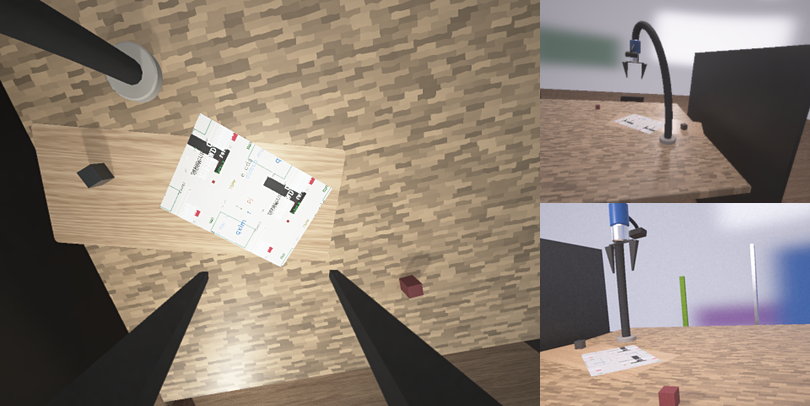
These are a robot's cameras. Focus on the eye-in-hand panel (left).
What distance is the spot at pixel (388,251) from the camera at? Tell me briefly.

I'd estimate 46.2 centimetres.

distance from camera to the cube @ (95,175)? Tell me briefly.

The camera is 38.2 centimetres from the cube @ (95,175).

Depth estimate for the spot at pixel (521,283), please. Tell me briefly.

Approximately 48.5 centimetres.

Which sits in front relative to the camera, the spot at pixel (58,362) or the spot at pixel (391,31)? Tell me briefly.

The spot at pixel (391,31) is closer.

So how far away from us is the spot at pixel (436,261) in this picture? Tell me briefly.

Maybe 47.0 centimetres.

